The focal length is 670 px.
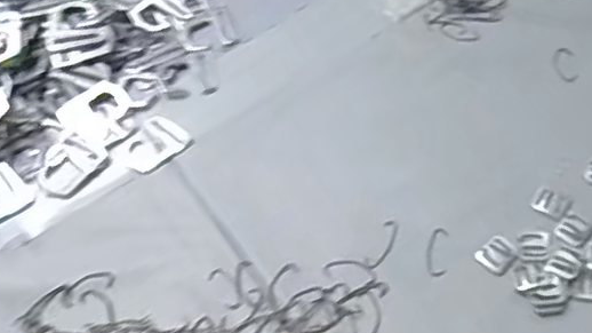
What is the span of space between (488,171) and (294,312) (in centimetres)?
18.4

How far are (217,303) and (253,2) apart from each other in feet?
1.000

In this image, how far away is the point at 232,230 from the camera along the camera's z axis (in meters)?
0.531

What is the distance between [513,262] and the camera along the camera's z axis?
47.2 centimetres

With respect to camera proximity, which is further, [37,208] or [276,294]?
[37,208]

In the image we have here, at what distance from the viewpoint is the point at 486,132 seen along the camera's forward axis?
1.749 feet

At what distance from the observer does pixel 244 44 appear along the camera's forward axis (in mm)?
636

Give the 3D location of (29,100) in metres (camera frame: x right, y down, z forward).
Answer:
(-0.231, -0.059, 0.620)

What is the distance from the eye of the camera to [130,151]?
59.3cm

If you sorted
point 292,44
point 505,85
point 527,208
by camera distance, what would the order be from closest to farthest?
point 527,208, point 505,85, point 292,44

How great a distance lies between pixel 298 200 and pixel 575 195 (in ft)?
0.703

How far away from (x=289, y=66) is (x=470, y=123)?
0.174 metres

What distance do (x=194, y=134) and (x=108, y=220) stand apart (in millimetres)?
98

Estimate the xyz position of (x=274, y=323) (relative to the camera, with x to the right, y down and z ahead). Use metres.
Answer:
(-0.013, 0.109, 0.485)

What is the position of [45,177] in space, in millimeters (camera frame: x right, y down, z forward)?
(-206, 8, 592)

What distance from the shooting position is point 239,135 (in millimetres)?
582

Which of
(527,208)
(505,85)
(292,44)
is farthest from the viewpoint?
(292,44)

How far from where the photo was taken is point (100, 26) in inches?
25.07

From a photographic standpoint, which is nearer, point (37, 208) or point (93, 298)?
point (93, 298)

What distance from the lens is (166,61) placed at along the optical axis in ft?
2.092

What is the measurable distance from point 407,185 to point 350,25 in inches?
7.08

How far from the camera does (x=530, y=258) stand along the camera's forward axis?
47.0 cm

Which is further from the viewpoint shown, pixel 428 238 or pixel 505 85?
pixel 505 85
